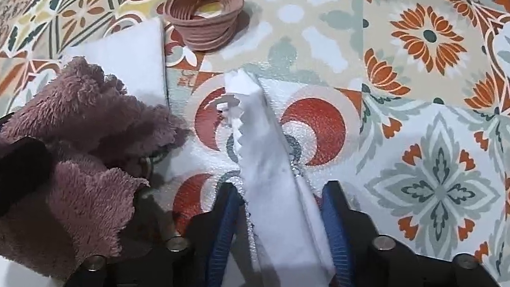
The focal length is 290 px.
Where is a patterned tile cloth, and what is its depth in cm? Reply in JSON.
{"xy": [430, 81], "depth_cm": 14.6}
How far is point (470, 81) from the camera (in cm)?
14.4
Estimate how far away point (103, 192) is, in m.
0.09
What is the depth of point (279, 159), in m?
0.12
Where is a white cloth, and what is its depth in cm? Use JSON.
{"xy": [293, 254], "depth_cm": 10.8}
